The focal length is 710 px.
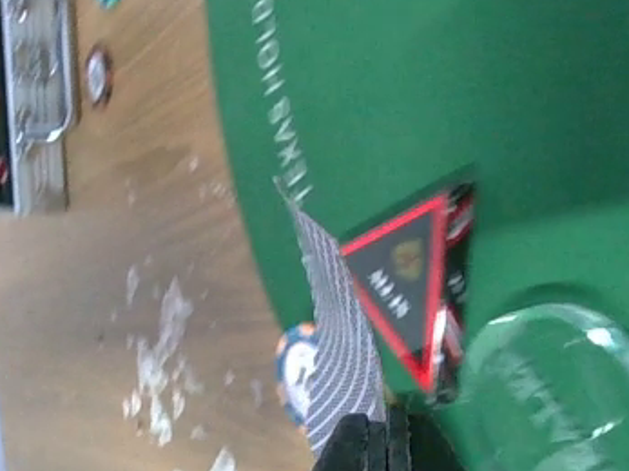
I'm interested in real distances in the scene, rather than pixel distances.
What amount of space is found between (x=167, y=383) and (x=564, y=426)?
0.871ft

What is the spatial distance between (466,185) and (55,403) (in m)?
0.48

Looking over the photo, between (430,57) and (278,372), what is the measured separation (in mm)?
127

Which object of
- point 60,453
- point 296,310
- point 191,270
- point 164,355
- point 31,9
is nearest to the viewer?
point 296,310

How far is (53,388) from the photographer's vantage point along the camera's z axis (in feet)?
1.93

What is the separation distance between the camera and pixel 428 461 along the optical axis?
0.08 m

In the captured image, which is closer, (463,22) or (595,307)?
(595,307)

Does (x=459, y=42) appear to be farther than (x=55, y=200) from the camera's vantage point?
No

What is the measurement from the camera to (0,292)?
71.2cm

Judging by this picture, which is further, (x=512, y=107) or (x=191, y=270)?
(x=191, y=270)

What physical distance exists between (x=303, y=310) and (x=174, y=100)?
144mm

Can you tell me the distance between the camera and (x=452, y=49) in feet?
0.67

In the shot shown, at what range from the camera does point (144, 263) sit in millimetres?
413

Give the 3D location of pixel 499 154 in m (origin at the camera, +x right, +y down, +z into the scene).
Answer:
(0.052, -0.023, 0.193)

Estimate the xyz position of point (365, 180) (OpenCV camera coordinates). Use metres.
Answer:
(0.018, -0.019, 0.243)

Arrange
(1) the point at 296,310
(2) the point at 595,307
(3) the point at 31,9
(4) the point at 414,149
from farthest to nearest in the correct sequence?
1. (3) the point at 31,9
2. (1) the point at 296,310
3. (4) the point at 414,149
4. (2) the point at 595,307

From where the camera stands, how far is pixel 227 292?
33.6cm

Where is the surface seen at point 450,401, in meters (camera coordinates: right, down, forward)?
(0.041, 0.050, 0.213)

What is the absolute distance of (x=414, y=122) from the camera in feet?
0.72

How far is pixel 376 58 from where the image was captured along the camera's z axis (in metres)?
0.23

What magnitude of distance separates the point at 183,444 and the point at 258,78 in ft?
0.68

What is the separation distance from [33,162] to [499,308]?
0.39m

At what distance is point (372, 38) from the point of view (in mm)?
233
